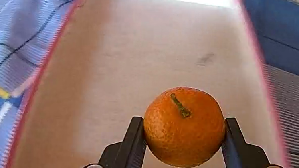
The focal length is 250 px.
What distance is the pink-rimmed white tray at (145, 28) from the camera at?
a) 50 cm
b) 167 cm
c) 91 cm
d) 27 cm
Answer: d
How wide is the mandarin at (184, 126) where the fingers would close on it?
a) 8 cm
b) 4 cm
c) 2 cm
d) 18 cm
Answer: b
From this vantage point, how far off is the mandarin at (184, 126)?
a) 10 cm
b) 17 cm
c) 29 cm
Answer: a
